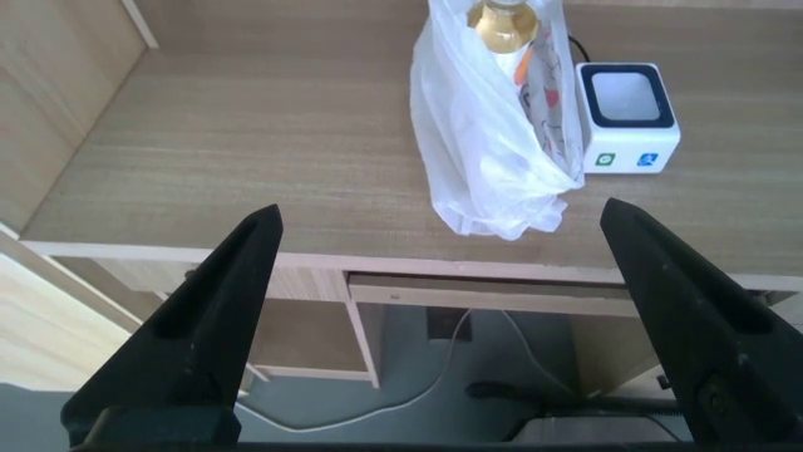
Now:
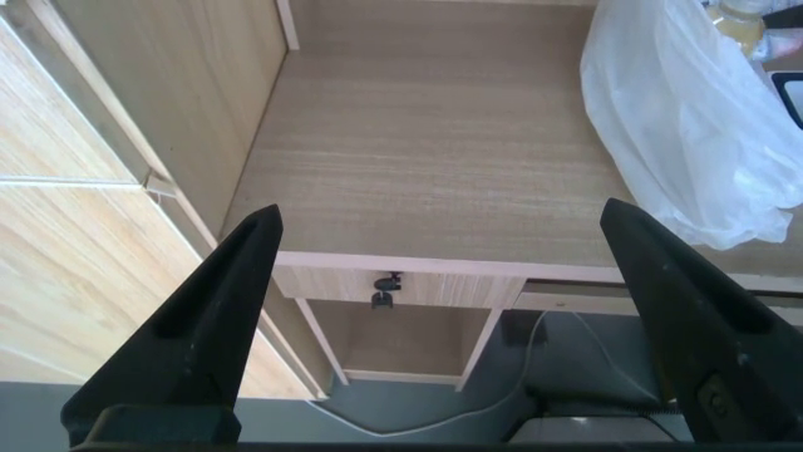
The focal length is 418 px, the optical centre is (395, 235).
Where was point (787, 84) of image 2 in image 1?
[596, 78]
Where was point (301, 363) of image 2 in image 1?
hidden
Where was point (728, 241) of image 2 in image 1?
[511, 231]
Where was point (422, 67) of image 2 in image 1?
[274, 64]
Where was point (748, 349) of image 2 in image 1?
on the gripper
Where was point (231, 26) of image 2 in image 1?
[36, 25]
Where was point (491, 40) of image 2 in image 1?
[351, 38]
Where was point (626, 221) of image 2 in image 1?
on the gripper
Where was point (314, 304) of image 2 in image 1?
hidden
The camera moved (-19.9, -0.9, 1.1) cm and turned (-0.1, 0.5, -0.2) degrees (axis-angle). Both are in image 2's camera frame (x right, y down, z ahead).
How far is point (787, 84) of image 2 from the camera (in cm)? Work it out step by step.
In image 1: (596, 78)
Lens distortion: too large to triangulate
Estimated depth ≈ 42.7 cm
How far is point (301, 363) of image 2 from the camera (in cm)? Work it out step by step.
In image 1: hidden, so can't triangulate
Estimated depth ≈ 70.7 cm
